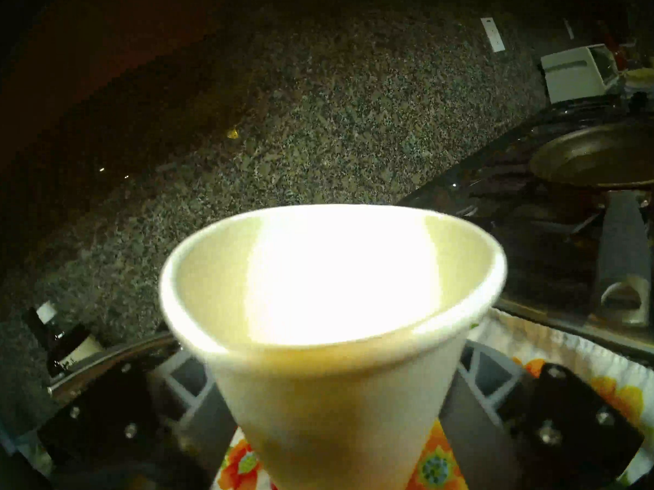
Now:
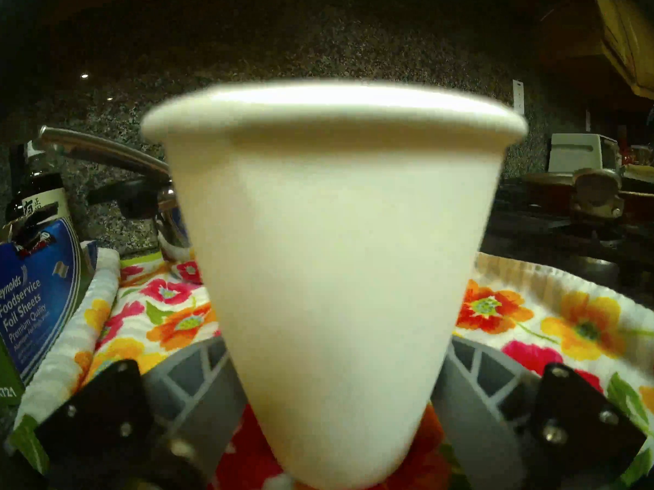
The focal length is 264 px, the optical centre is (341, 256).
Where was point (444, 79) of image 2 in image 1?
[408, 52]
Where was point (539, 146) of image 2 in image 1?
[532, 75]
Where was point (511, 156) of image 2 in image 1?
[507, 100]
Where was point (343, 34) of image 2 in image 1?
[284, 56]
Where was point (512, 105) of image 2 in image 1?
[490, 46]
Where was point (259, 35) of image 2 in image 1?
[200, 100]
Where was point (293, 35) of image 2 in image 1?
[235, 84]
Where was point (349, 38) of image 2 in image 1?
[292, 58]
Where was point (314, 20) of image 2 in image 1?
[249, 56]
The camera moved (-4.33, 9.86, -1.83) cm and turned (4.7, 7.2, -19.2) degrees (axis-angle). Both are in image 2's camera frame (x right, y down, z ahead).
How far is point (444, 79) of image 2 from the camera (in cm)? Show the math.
Same point in image 1: (408, 52)
Lens distortion: too large to triangulate
Estimated depth ≈ 63.0 cm
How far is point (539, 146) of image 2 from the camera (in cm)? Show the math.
Same point in image 1: (532, 75)
Lens distortion: too large to triangulate
Estimated depth ≈ 91.5 cm
